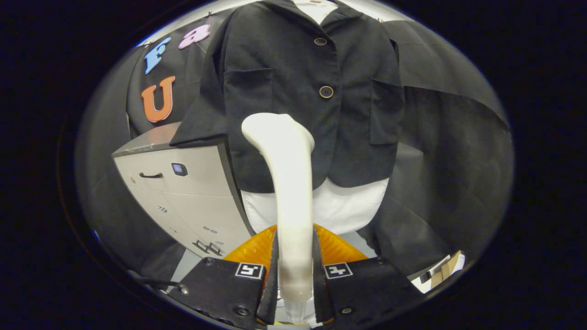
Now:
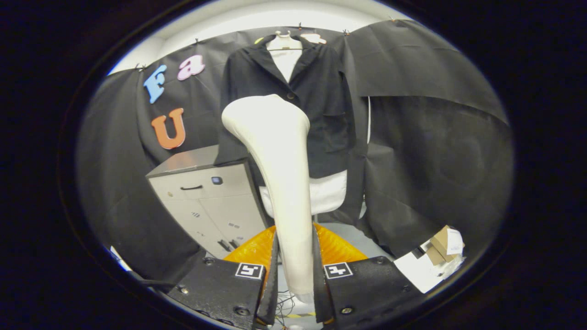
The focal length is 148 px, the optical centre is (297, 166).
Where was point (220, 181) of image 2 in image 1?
[183, 171]
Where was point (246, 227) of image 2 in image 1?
[225, 233]
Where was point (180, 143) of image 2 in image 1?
[166, 115]
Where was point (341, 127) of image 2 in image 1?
[398, 106]
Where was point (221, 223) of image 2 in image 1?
[194, 225]
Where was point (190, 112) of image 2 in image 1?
[181, 81]
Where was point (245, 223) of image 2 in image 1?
[223, 229]
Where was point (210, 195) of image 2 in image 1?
[174, 189]
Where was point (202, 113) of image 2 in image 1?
[193, 81]
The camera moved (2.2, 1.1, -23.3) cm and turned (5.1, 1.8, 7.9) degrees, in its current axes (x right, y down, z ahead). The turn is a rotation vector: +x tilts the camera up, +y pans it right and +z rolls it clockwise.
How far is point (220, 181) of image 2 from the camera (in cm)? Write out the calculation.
In image 1: (183, 171)
Lens distortion: too large to triangulate
Depth by eye: about 48.1 cm
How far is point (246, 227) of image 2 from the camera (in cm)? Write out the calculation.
In image 1: (225, 233)
Lens distortion: too large to triangulate
Depth by eye: about 61.3 cm
